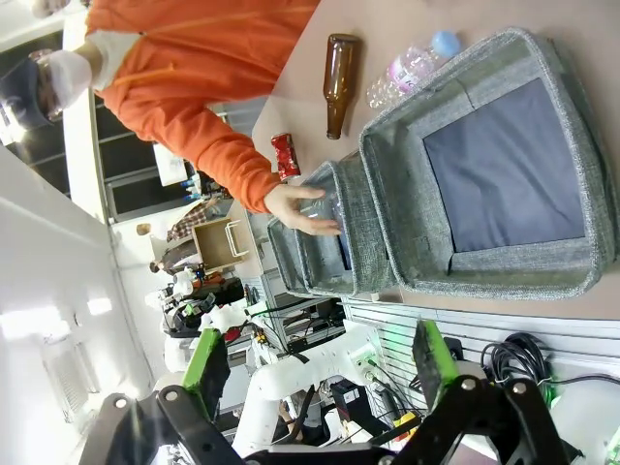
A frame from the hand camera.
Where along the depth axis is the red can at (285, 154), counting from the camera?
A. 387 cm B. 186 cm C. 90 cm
C
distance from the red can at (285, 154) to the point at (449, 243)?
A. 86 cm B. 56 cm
B
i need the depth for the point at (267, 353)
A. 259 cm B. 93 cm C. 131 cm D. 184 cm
A
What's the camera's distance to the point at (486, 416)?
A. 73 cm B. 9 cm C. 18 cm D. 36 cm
B
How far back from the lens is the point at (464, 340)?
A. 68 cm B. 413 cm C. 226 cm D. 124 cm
A
